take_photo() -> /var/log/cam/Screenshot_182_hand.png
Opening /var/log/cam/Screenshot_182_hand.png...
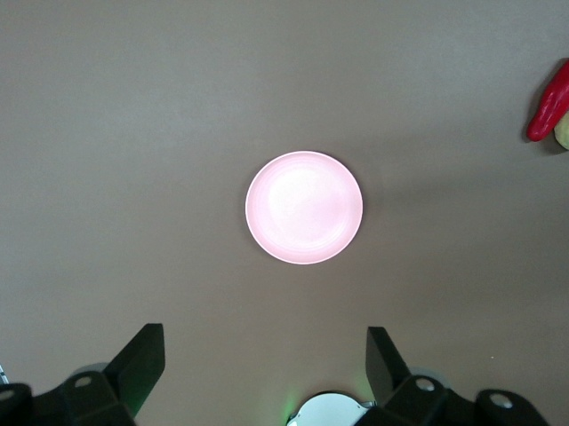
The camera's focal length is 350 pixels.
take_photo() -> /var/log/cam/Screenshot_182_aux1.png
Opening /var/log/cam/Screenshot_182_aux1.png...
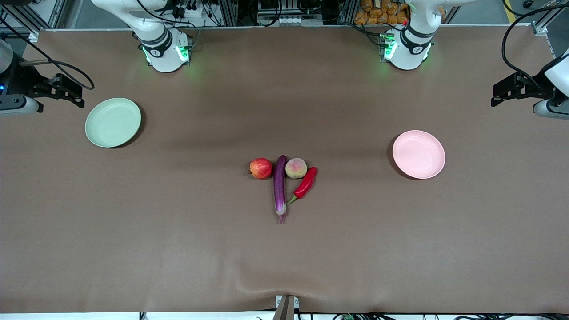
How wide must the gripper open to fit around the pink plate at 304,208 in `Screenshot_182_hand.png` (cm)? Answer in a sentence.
I'd say 20.1 centimeters.
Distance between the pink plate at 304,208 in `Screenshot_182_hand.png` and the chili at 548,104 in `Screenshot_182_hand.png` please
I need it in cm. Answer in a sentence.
The distance is about 41.8 centimeters.
